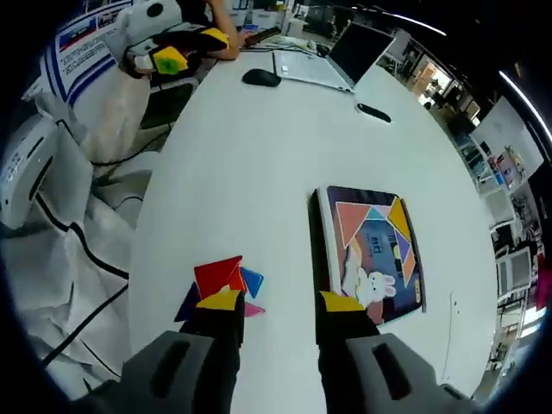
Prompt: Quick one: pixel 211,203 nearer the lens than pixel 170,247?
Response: No

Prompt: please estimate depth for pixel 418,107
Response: Around 65.4 centimetres.

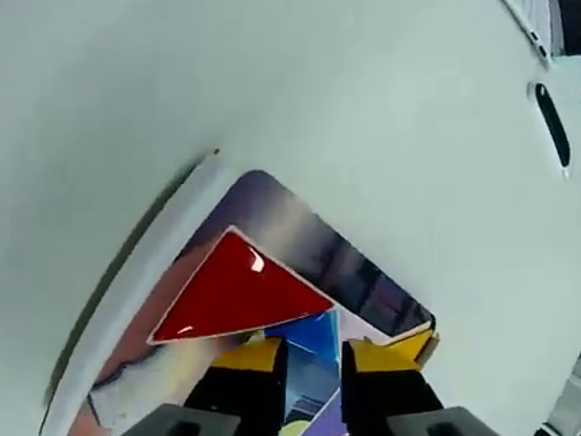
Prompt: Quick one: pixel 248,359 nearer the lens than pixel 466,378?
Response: Yes

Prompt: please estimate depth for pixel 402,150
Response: Around 15.9 centimetres.

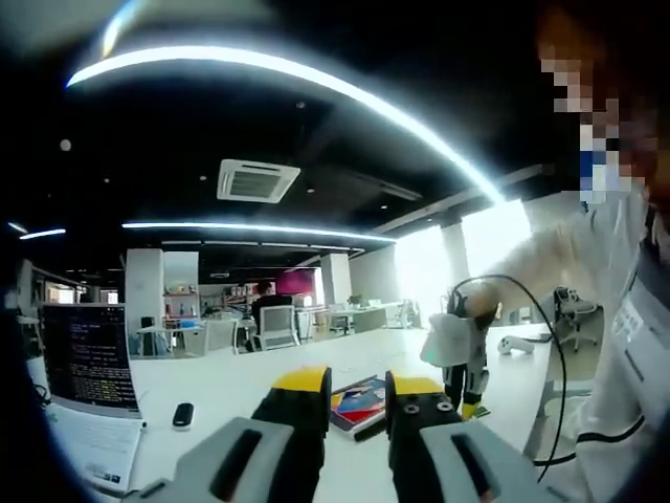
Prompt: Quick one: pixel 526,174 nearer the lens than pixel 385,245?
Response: Yes

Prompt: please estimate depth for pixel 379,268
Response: Around 540.2 centimetres.

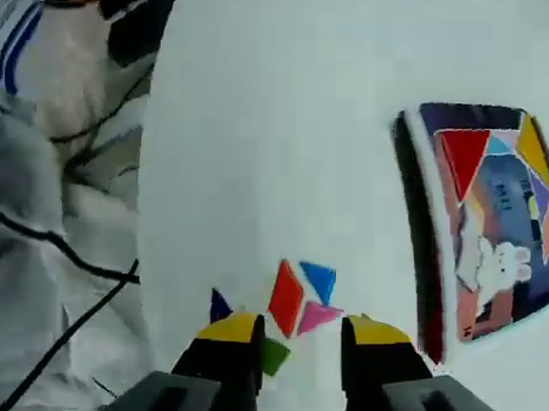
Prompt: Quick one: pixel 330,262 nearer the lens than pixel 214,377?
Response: No

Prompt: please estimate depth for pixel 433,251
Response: Around 15.7 centimetres.

